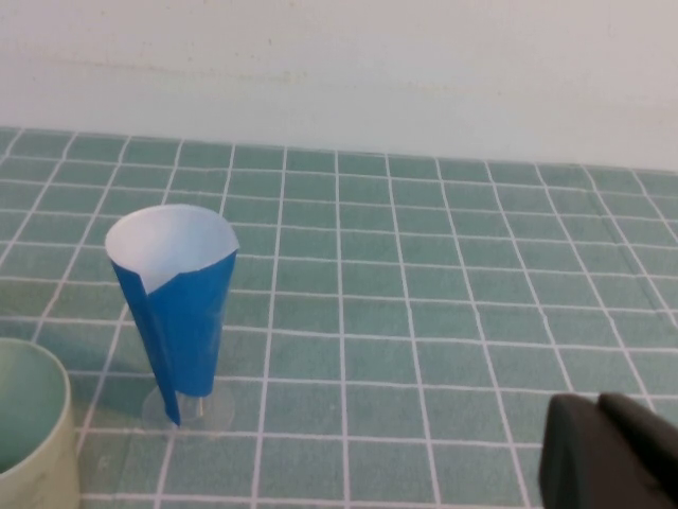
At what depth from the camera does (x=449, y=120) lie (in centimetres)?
59.3

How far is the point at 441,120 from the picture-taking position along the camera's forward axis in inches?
23.35

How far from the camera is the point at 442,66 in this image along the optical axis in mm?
557

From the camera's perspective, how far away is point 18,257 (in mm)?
448

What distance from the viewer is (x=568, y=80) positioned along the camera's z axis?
1.873ft

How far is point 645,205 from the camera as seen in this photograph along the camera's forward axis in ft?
1.904

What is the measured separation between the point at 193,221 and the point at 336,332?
6.05 inches

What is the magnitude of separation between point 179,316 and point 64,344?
147mm

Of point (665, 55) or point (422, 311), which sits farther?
point (665, 55)

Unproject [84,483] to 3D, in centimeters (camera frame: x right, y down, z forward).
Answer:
(-12.5, 11.1, 32.6)

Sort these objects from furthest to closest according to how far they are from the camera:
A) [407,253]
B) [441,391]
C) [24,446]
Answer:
[407,253]
[441,391]
[24,446]

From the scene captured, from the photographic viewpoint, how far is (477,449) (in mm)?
365

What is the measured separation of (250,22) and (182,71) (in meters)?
0.074

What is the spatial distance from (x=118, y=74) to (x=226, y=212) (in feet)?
0.528

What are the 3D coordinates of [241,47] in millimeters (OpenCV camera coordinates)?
(-76, -182, 540)

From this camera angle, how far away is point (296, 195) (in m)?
0.539

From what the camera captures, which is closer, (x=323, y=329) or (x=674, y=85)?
(x=323, y=329)
